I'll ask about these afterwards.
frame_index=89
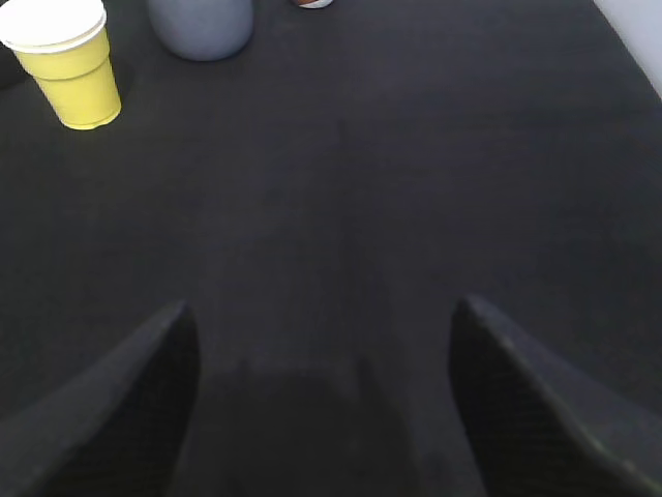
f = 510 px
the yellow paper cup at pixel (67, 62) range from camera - 335 millimetres
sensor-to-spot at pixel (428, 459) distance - 243 millimetres
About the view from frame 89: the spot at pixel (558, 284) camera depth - 300 millimetres
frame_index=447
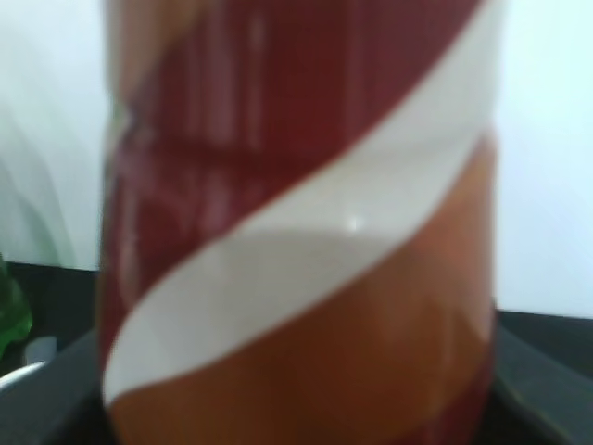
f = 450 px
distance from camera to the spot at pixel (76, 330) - 288 millimetres
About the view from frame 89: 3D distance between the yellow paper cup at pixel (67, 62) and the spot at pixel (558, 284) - 339 millimetres
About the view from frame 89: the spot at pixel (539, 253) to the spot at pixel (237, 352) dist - 190 millimetres
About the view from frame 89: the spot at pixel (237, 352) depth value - 277 millimetres
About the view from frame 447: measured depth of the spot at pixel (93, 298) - 308 millimetres
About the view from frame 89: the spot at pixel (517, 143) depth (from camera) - 373 millimetres
